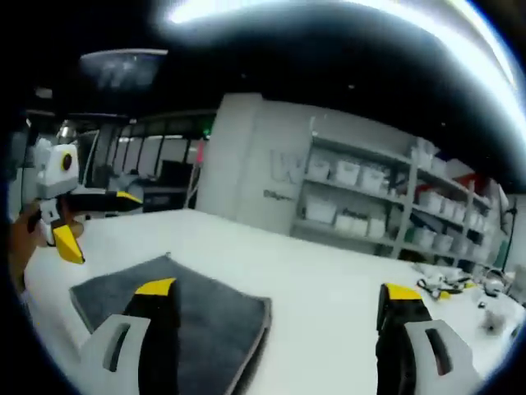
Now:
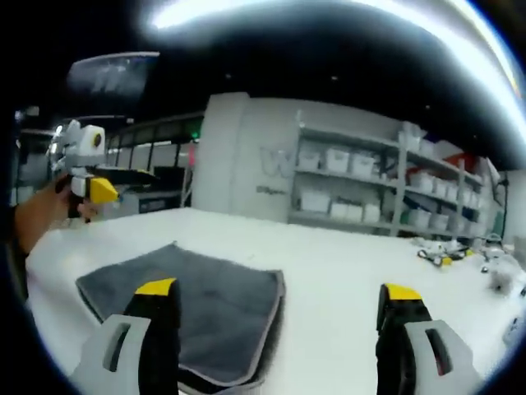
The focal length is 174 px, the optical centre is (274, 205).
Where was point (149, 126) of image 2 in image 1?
[160, 119]
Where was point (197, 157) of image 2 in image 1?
[206, 155]
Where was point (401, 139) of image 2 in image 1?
[414, 155]
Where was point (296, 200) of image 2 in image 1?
[301, 208]
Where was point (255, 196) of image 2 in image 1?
[261, 200]
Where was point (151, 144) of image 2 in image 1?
[162, 136]
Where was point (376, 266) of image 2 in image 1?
[372, 296]
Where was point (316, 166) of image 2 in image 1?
[326, 176]
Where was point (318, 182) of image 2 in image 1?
[326, 192]
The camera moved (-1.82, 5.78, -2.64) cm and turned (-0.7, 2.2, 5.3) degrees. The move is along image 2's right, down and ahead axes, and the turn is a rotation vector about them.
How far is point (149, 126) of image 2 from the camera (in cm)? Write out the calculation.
In image 1: (160, 119)
Lens distortion: too large to triangulate
Depth ≈ 340.4 cm
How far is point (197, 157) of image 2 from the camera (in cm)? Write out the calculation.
In image 1: (206, 155)
Lens distortion: too large to triangulate
Depth ≈ 263.6 cm
